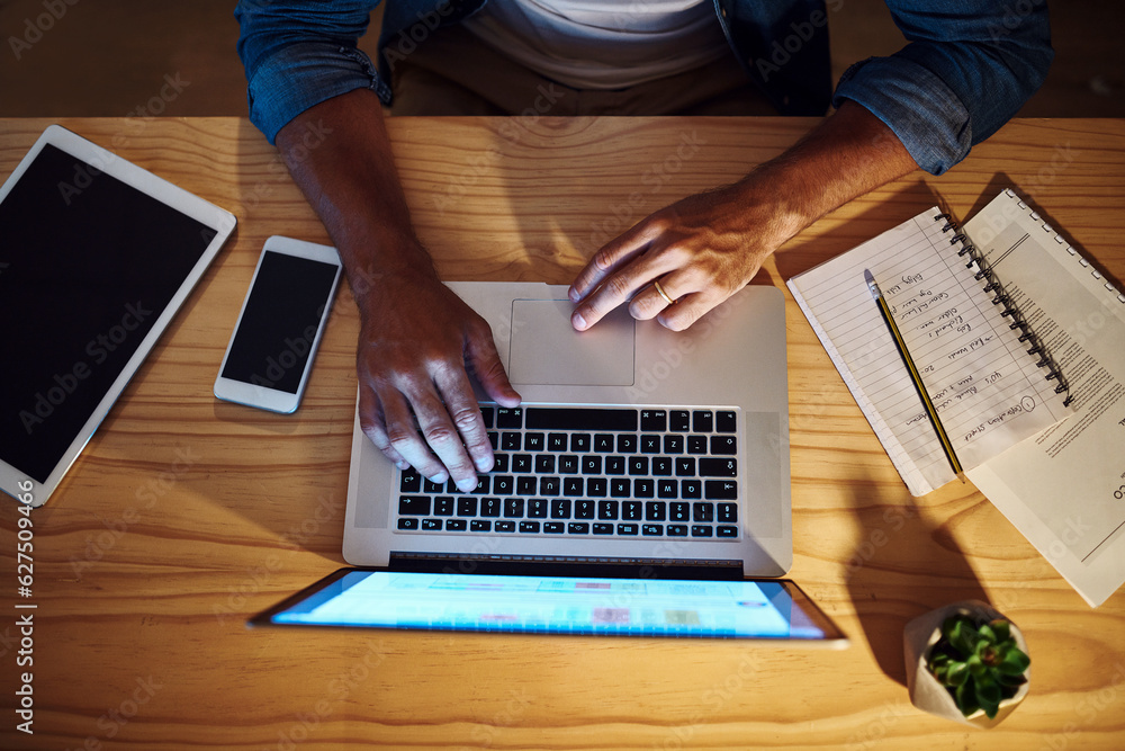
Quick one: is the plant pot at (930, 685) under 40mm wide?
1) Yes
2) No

2

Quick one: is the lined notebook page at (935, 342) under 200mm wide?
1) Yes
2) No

1

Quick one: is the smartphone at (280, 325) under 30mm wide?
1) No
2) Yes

1

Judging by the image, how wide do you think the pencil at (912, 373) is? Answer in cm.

0.6cm

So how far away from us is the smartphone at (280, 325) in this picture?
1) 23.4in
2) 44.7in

1

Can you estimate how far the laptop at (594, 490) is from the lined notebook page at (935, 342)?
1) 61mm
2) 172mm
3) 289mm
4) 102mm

3

